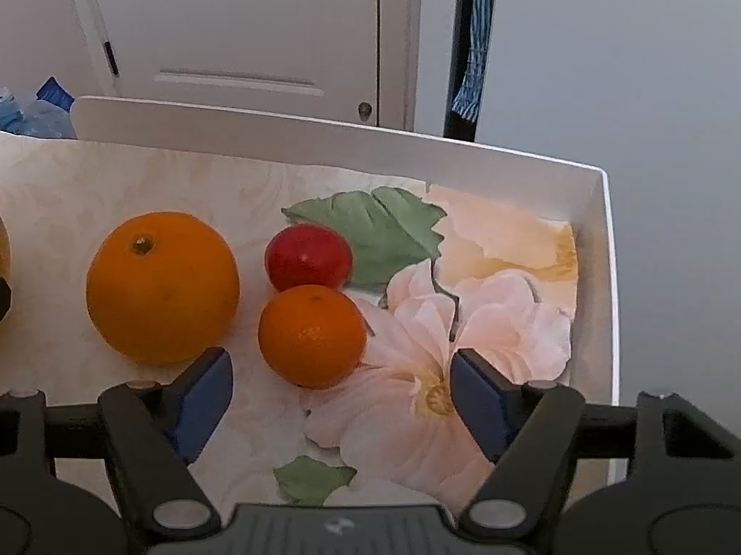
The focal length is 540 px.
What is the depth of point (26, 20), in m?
1.114
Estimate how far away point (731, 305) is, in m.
0.344
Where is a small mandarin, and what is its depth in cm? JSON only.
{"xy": [313, 335], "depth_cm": 17.6}
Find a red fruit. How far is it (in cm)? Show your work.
Location: (307, 255)
Opposite edges: (263, 259), (351, 254)
Span in pixels = sqrt((351 - 263)^2 + (259 - 254)^2) = 88 px
Physical span ≈ 3.4 cm
Distance = focal length * physical span / span in pixels = 540 * 3.4 / 88 = 20.9 cm
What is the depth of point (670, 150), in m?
0.270
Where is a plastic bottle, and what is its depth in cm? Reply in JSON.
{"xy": [25, 114], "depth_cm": 92.2}
